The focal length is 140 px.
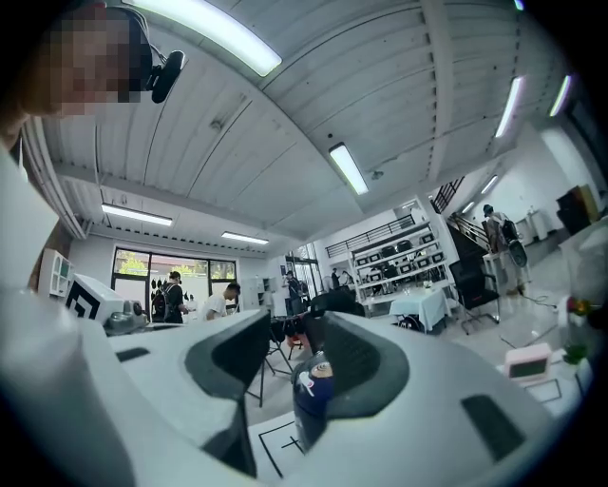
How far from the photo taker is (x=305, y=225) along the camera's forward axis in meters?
3.860

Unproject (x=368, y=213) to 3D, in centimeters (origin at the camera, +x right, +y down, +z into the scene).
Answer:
(186.9, -74.9, 344.1)

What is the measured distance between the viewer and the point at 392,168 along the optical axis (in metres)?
2.205

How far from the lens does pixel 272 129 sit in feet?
4.476

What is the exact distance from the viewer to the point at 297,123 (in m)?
1.345

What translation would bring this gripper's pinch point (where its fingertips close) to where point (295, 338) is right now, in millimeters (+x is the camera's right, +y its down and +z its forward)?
(10, 1526, 2012)

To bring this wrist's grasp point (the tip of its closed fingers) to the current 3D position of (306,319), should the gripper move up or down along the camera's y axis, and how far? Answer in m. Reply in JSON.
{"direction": "down", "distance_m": 0.576}

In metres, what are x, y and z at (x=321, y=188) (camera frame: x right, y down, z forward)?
(0.474, -0.989, 2.528)

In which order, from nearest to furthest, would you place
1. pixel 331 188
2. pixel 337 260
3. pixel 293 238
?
pixel 331 188 < pixel 293 238 < pixel 337 260

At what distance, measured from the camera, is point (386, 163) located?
207.0 centimetres

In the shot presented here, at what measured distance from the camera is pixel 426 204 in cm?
252.6

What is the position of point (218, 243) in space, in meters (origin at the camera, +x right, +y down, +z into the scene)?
(-2.238, 0.042, 3.907)

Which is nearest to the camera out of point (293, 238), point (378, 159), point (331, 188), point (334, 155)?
point (334, 155)

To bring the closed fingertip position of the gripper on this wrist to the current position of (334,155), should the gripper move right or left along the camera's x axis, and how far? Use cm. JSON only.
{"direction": "right", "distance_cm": 45.1}

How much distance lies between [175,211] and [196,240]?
1.374 meters

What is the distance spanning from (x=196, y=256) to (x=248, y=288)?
181.7 centimetres

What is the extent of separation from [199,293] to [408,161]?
585.9cm

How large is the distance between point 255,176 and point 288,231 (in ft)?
6.840

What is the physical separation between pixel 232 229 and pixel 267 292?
228.4 cm

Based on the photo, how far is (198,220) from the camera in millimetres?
2616

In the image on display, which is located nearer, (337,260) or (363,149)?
(363,149)

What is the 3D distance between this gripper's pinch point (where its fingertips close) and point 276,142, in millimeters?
1921

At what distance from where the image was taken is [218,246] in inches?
160.47

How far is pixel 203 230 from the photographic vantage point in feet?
9.995

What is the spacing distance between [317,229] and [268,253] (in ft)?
6.329

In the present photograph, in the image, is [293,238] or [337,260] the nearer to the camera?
[293,238]

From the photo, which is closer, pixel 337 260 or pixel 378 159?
pixel 378 159
